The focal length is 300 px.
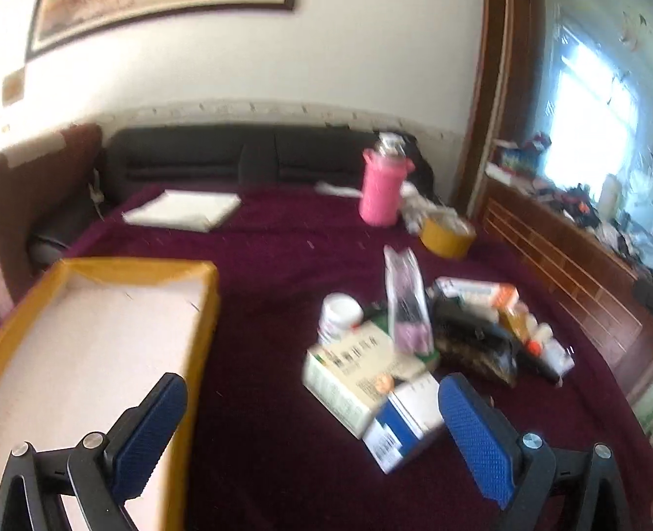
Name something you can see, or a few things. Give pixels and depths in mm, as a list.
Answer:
- black bag [475, 347]: 248 mm
- pink bottle [381, 190]: 557 mm
- yellow-rimmed tray [78, 347]: 196 mm
- white jar [339, 315]: 239 mm
- white medicine box [353, 376]: 189 mm
- blue-and-white box [407, 420]: 154 mm

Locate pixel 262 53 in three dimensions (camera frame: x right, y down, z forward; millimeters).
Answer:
(-329, -1179, 1330)

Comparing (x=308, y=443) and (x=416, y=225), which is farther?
(x=416, y=225)

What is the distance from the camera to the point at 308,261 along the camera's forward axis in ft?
1.290

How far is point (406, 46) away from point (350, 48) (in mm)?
336

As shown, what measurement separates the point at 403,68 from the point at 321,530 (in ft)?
6.314

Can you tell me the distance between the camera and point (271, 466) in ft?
0.523

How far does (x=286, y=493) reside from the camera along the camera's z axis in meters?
0.144

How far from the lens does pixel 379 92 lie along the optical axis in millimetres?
1524

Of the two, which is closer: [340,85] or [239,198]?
[239,198]

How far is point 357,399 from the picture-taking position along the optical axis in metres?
0.173

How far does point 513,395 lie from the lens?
0.760ft

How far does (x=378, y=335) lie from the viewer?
22.6cm

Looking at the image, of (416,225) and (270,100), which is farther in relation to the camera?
(270,100)

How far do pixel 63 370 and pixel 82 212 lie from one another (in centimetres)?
127.3

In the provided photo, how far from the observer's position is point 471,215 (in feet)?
4.951

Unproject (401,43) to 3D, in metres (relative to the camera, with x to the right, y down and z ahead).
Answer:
(0.453, -1.303, 1.366)

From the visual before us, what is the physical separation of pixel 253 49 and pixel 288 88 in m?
0.319
